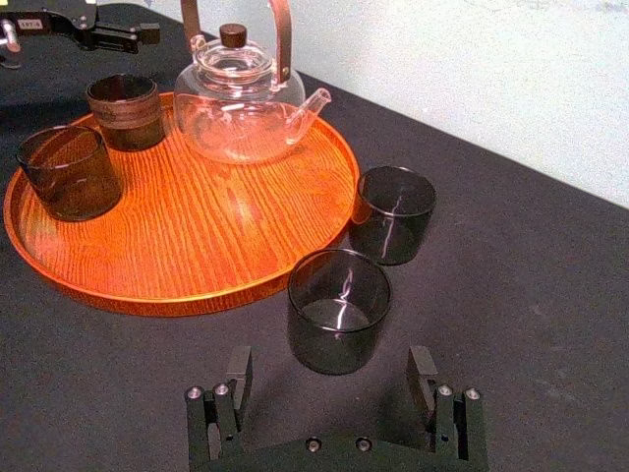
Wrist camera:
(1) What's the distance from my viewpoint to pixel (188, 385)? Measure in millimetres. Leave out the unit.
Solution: 247
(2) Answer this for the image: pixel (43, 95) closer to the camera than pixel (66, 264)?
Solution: No.
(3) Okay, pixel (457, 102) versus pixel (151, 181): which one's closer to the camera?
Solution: pixel (151, 181)
